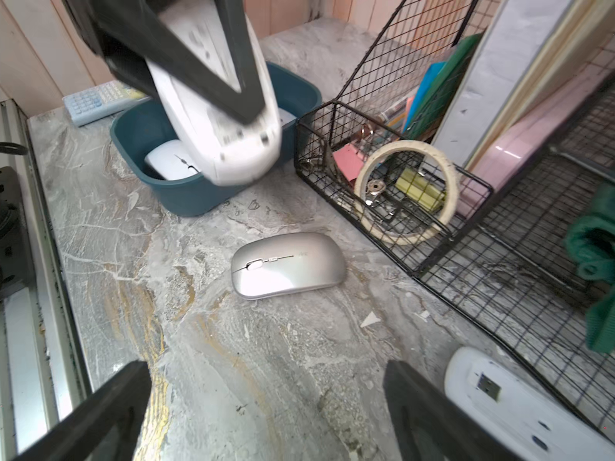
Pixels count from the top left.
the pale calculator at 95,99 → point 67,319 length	36 cm
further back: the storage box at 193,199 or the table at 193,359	the storage box
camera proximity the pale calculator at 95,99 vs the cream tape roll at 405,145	the cream tape roll
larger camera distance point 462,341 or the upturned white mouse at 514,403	point 462,341
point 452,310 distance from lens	26 cm
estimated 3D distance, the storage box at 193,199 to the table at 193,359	15 cm
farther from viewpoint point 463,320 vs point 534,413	point 463,320
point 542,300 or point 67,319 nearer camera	point 67,319
